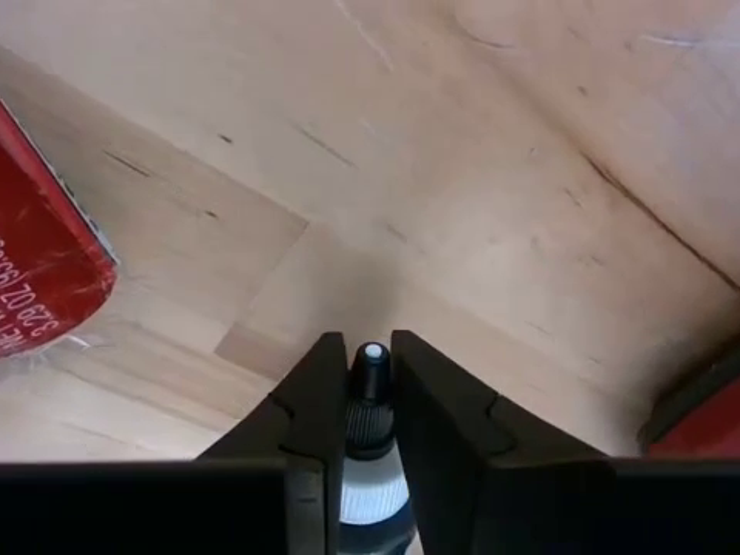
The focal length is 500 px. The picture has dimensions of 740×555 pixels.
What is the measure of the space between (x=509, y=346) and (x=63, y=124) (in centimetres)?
10.0

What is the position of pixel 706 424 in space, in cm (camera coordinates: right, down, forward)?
(7.0, 3.1, 10.9)

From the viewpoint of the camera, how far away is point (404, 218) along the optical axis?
9.5 cm

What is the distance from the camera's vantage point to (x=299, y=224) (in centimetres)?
9.4

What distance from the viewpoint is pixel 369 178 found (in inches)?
3.51

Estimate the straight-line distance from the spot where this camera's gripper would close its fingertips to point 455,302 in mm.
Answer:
20

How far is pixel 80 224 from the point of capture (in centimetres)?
7.5

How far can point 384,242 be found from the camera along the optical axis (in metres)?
0.098

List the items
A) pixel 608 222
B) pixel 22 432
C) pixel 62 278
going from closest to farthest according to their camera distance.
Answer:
pixel 62 278
pixel 608 222
pixel 22 432

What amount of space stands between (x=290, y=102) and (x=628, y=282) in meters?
0.078

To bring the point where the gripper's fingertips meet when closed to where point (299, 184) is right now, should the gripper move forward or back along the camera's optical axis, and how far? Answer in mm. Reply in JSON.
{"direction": "back", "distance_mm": 21}

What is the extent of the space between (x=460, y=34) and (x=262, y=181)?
4.0 cm

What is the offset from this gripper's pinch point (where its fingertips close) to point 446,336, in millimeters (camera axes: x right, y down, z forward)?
(15, -4, 4)

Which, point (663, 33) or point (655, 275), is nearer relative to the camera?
point (663, 33)

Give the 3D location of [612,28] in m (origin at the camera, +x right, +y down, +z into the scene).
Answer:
(0.036, -0.038, 0.078)

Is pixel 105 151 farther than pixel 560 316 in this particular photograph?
No

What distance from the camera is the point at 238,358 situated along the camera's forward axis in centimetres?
11.4

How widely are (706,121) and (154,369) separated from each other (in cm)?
12.0

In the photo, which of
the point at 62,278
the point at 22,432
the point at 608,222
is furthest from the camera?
the point at 22,432

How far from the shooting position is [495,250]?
0.101 metres

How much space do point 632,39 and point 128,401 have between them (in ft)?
0.416

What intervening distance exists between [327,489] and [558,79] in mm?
71

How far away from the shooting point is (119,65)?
74 mm

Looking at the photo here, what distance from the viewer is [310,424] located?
0.219 feet

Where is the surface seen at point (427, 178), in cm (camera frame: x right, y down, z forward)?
(1.0, -1.8, 9.0)

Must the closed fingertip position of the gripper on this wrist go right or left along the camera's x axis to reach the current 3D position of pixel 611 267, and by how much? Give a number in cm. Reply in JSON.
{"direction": "right", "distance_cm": 4.7}
